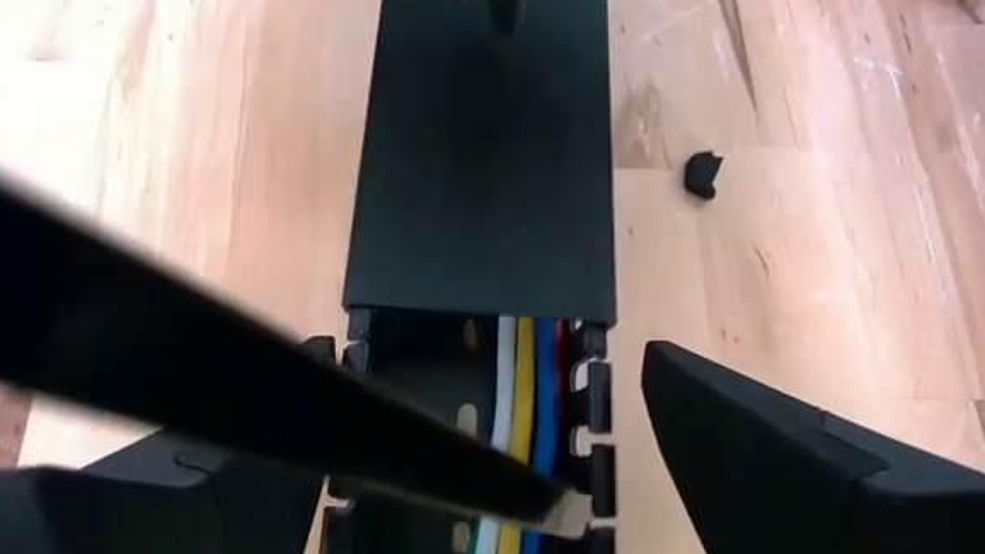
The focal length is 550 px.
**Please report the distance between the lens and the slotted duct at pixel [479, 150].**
0.104 m.

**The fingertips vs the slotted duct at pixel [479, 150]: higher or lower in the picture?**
Lower.

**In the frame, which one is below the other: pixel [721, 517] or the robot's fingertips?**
Pixel [721, 517].

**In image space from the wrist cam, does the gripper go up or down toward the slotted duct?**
Up.

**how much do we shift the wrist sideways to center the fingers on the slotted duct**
Left 0.004 m.

